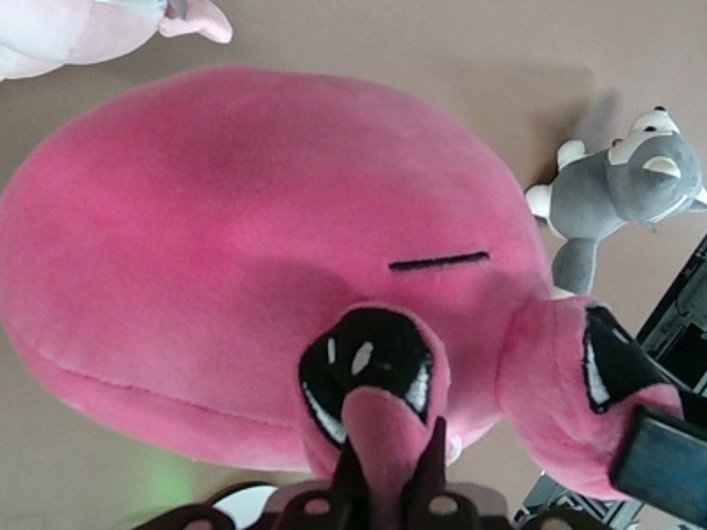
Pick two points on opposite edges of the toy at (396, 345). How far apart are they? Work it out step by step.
True size ≈ 19.2 cm
Edge pixels: (52, 135), (615, 479)
Apparent size = √((615 - 52)² + (479 - 135)²) = 660 px
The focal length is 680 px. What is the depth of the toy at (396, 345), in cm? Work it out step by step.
Depth = focal length · true size / apparent size = 680 · 19.2 / 660 = 19.8 cm
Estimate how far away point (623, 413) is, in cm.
19.6
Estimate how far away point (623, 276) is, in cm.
109.8
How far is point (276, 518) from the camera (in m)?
0.122
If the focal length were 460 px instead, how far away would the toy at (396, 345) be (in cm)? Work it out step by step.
Depth = focal length · true size / apparent size = 460 · 19.2 / 660 = 13.4 cm
